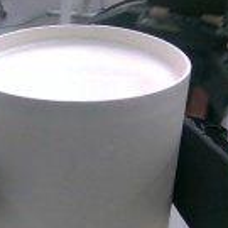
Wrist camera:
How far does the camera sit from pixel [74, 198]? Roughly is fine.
76 millimetres
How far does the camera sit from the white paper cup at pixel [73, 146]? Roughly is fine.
71 millimetres
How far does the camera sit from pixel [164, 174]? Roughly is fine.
88 millimetres
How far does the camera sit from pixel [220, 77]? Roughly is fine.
187 millimetres
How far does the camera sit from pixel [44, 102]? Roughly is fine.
68 millimetres
